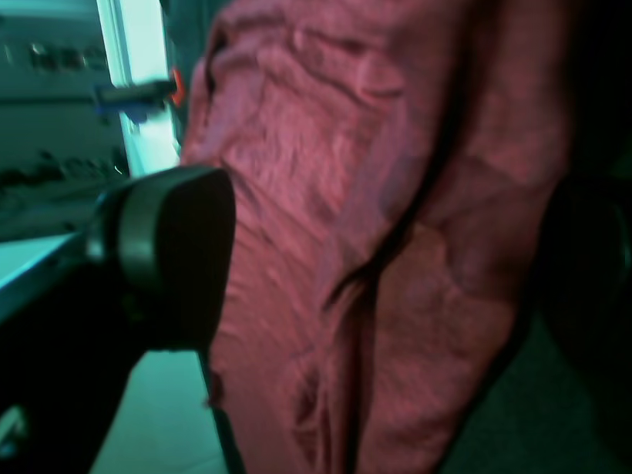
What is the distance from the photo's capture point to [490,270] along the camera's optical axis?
0.371 ft

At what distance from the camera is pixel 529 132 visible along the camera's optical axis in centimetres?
9.7

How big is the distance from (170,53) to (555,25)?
1.587 feet

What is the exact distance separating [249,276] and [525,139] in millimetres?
281

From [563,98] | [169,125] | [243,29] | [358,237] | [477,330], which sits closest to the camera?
[563,98]

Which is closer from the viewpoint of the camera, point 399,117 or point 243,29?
point 399,117

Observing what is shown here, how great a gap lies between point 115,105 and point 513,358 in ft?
1.74

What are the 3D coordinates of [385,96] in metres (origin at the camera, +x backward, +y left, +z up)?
(-0.146, -0.025, 0.049)

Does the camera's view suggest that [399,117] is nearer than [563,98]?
No

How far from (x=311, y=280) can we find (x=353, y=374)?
0.06 meters

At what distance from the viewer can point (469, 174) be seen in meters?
0.12

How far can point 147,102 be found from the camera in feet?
1.73

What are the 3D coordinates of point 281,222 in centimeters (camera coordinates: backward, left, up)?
(-25.9, 1.9, 0.9)

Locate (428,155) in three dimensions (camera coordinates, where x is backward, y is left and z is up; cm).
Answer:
(-12.5, -3.4, 2.5)

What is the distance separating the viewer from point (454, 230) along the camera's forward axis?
0.411ft

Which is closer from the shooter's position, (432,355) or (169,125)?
(432,355)

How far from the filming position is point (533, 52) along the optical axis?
0.299 ft

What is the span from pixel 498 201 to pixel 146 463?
0.90 m

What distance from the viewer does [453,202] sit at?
0.409 feet

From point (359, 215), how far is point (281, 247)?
0.374 ft

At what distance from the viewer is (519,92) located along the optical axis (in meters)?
0.10

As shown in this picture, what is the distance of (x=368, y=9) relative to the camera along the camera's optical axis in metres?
0.14

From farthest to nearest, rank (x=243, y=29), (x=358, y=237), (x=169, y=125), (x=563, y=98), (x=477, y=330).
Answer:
1. (x=169, y=125)
2. (x=243, y=29)
3. (x=358, y=237)
4. (x=477, y=330)
5. (x=563, y=98)
